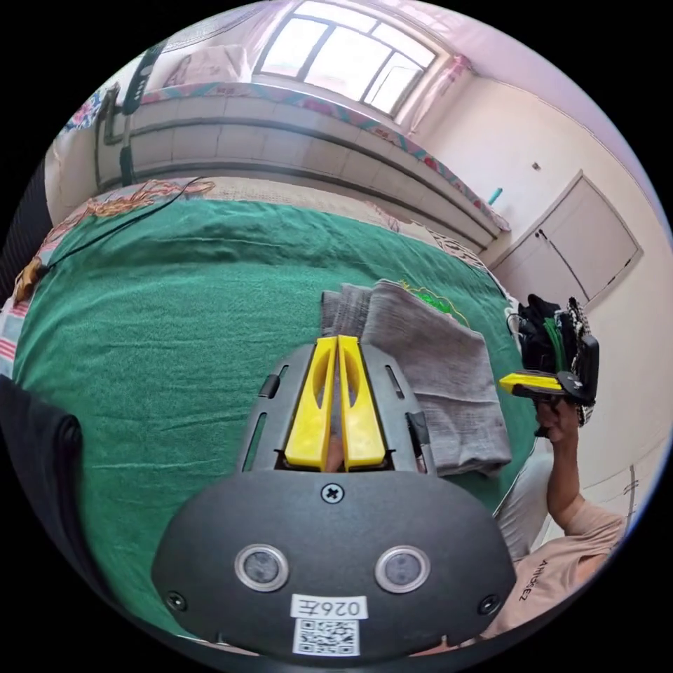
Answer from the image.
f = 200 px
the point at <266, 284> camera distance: 29.7 centimetres
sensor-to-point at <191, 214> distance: 28.1 centimetres
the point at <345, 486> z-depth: 4.8 centimetres
